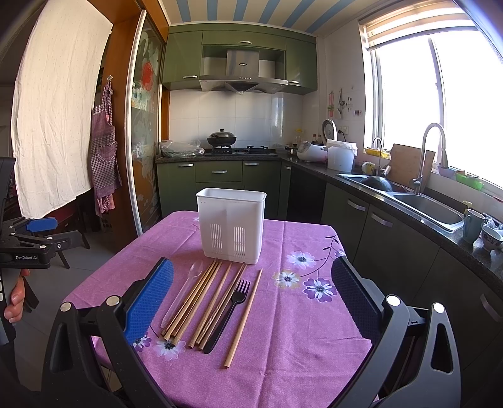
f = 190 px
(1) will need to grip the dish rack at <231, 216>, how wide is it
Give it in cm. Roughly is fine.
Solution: I'd put it at 14 cm.
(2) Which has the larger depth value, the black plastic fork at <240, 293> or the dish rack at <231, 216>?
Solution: The dish rack is the more distant one.
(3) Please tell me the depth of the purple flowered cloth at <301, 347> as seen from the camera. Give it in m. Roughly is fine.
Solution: Approximately 0.23 m.
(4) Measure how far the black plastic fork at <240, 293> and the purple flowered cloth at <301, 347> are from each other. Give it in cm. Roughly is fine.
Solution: About 15 cm apart.
